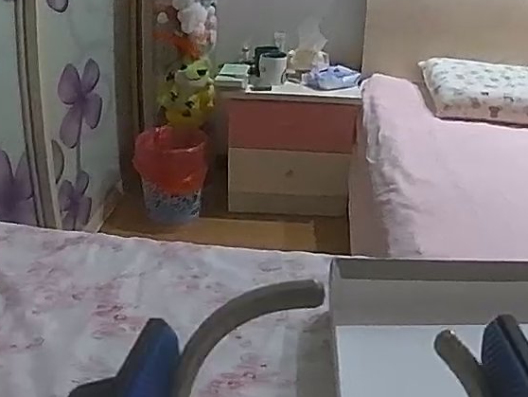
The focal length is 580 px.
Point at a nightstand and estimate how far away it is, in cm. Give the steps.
Pixel: (290, 134)
Edge pixels: (284, 213), (290, 83)
Span in pixels = sqrt((290 - 284)**2 + (213 - 83)**2) = 130 px
True span ~ 45.9 cm
Distance from the camera = focal length * true span / span in pixels = 580 * 45.9 / 130 = 204.8 cm
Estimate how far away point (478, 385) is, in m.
0.111
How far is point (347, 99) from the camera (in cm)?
190.7
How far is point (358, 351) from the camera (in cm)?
32.5
